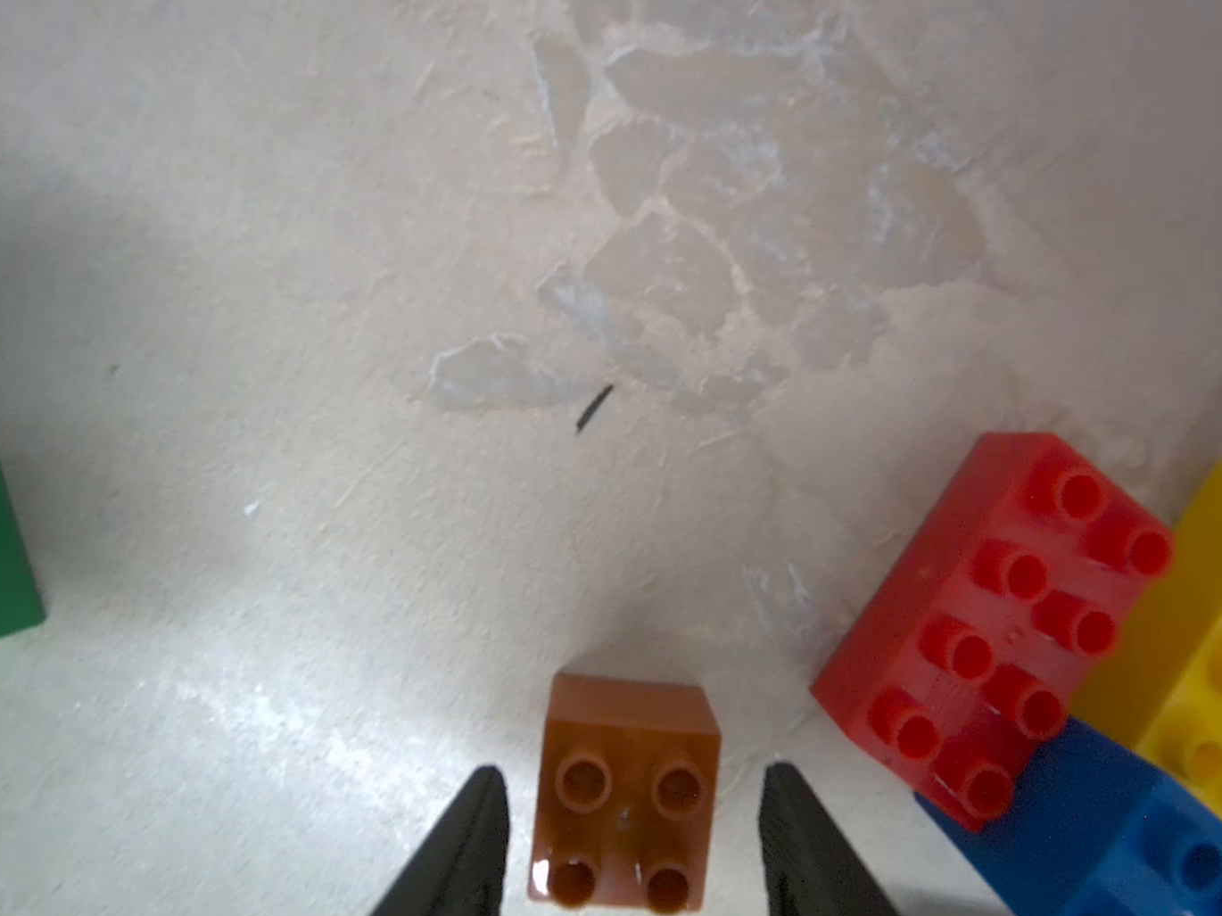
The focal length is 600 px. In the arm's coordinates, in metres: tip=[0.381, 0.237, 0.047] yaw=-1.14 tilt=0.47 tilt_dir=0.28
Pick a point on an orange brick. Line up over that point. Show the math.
Orange brick: pixel (623, 795)
Spot straight below the gripper: (634, 783)
Error right in the image ≈ -0.002 m
Error up in the image ≈ -0.002 m
Image right, in the arm's axes = (cos(yaw), sin(yaw)) = (cos(-1.14), sin(-1.14)) = (0.418, -0.909)
Image up, in the arm's axes = (-sin(yaw), cos(yaw)) = (0.909, 0.418)
Move = error right × image right + error up × image up = -0.002 × (0.418, -0.909) + (-0.002) × (0.909, 0.418) = (-0.003, 0.001) m
New position = tip + move = (0.381, 0.237) + (-0.003, 0.001) = (0.378, 0.238) m
Distance to move = √((-0.003)² + 0.001²) = 0.003 m
Lined up before moving (within 0.02 m)? 0.003 < 0.02, so yes
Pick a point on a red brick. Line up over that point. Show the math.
Red brick: pixel (994, 623)
Spot straight below the gripper: (634, 783)
Error right in the image ≈ 0.066 m
Error up in the image ≈ 0.025 m
Image right, in the arm's axes = (cos(yaw), sin(yaw)) = (cos(-1.14), sin(-1.14)) = (0.418, -0.909)
Image up, in the arm's axes = (-sin(yaw), cos(yaw)) = (0.909, 0.418)
Move = error right × image right + error up × image up = 0.066 × (0.418, -0.909) + 0.025 × (0.909, 0.418) = (0.050, -0.050) m
New position = tip + move = (0.381, 0.237) + (0.050, -0.050) = (0.431, 0.187) m
Distance to move = √(0.050² + (-0.050)²) = 0.071 m
Lined up before moving (within 0.02 m)? 0.071 ≥ 0.02, so no
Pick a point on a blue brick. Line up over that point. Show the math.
Blue brick: pixel (1131, 853)
Spot straight below the gripper: (634, 783)
Error right in the image ≈ 0.076 m
Error up in the image ≈ -0.005 m
Image right, in the arm's axes = (cos(yaw), sin(yaw)) = (cos(-1.14), sin(-1.14)) = (0.418, -0.909)
Image up, in the arm's axes = (-sin(yaw), cos(yaw)) = (0.909, 0.418)
Move = error right × image right + error up × image up = 0.076 × (0.418, -0.909) + (-0.005) × (0.909, 0.418) = (0.027, -0.071) m
New position = tip + move = (0.381, 0.237) + (0.027, -0.071) = (0.408, 0.166) m
Distance to move = √(0.027² + (-0.071)²) = 0.076 m
Lined up before moving (within 0.02 m)? 0.076 ≥ 0.02, so no
